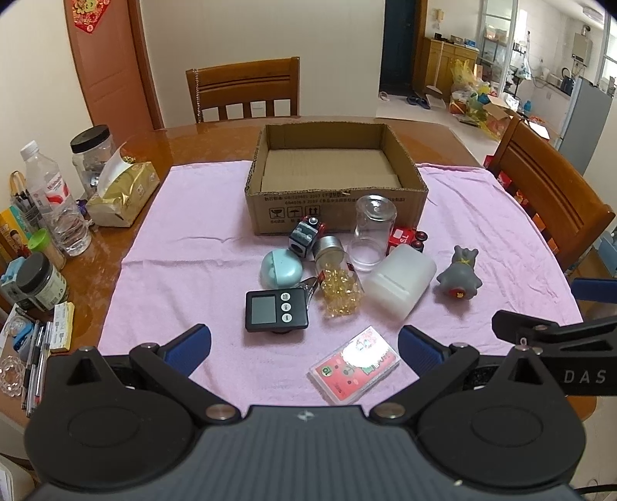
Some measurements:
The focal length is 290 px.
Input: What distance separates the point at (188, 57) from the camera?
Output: Approximately 1.62 metres.
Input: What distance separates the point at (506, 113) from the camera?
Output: Approximately 2.19 metres.
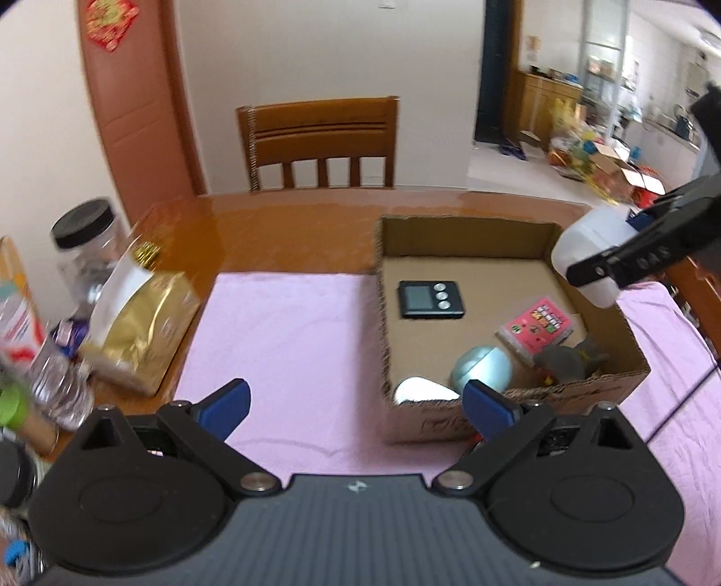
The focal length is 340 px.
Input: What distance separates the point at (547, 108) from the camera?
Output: Approximately 2.73 metres.
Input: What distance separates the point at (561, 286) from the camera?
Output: Approximately 0.38 metres.
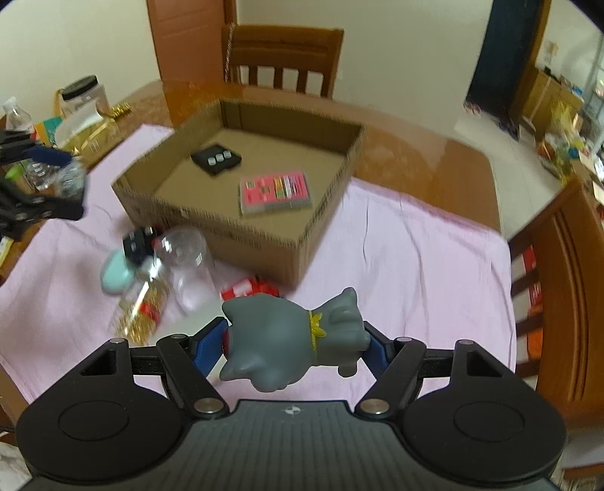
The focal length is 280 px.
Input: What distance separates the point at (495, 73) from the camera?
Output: Approximately 2.20 metres.
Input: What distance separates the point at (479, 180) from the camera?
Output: Approximately 0.42 metres.
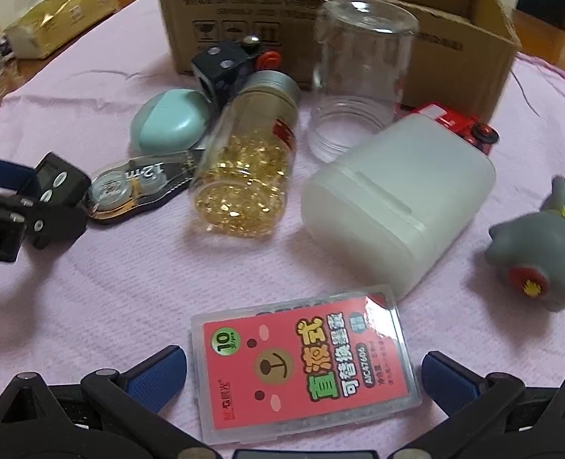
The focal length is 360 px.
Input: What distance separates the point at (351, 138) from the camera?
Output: Approximately 0.20 metres.
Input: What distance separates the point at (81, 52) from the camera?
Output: Approximately 0.34 metres.
